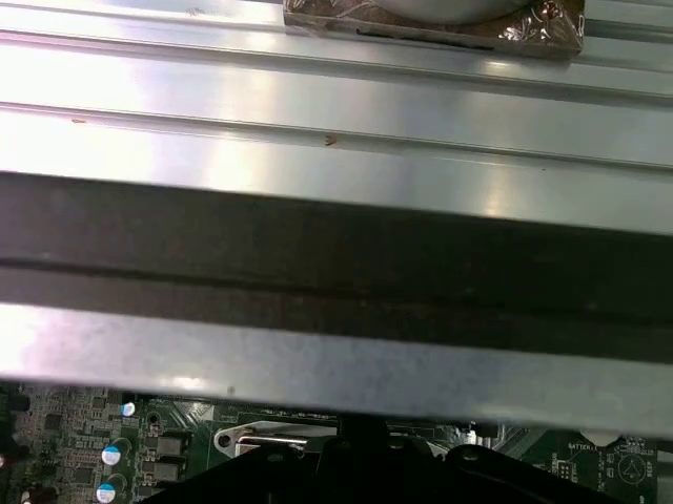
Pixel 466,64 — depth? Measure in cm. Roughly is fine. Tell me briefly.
Roughly 22 cm.
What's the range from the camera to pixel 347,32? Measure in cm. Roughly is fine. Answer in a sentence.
I'd estimate 22 cm.
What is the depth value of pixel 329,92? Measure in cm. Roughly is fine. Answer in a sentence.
Its depth is about 22 cm.
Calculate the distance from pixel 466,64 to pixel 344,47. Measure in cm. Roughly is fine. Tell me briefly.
About 7 cm, straight-line.
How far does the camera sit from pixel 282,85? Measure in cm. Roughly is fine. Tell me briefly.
22 cm, roughly.
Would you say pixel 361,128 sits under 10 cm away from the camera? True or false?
false
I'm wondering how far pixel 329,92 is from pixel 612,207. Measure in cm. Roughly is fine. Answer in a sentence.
It's about 16 cm.
